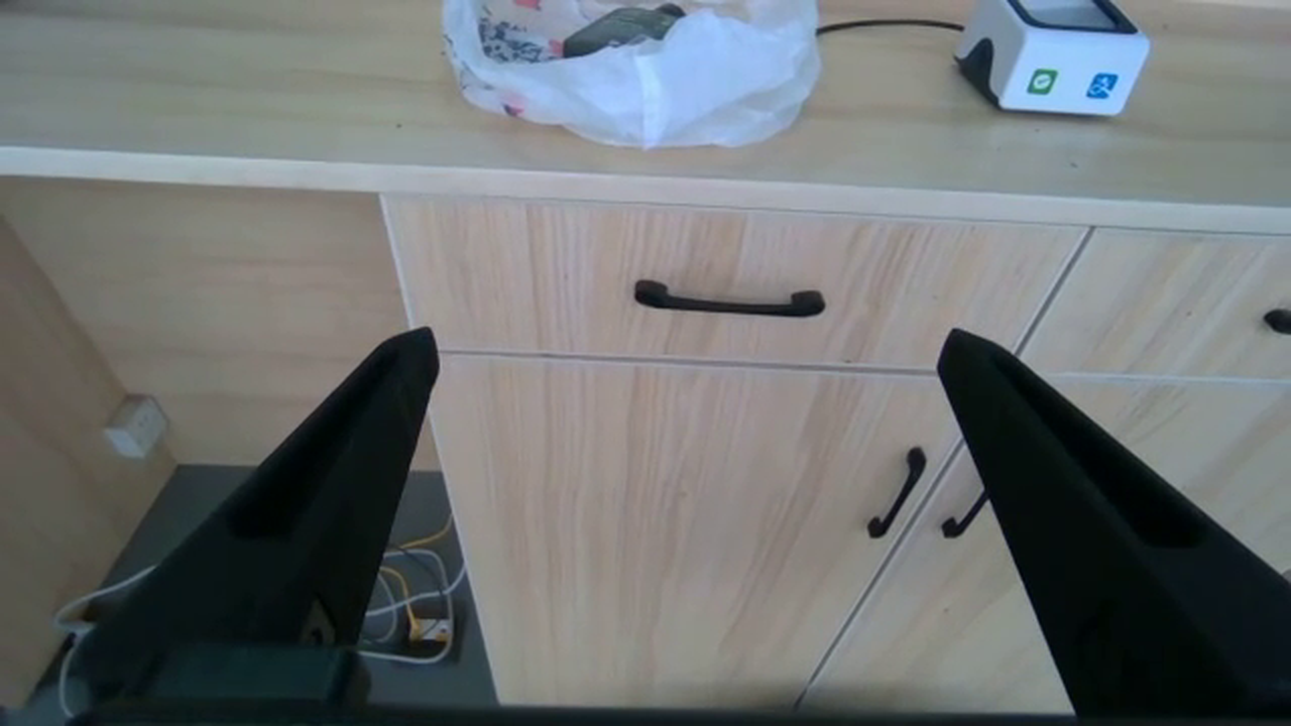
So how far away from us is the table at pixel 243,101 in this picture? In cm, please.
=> 44.9 centimetres
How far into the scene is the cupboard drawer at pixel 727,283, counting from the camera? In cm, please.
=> 46.0 centimetres
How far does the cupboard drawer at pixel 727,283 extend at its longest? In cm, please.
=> 44.3 centimetres
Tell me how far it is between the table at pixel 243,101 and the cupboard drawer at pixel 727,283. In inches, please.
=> 13.8 inches
